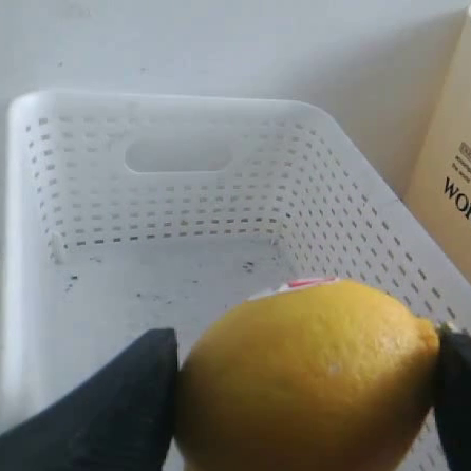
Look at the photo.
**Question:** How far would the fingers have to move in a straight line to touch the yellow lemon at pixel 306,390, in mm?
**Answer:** 26 mm

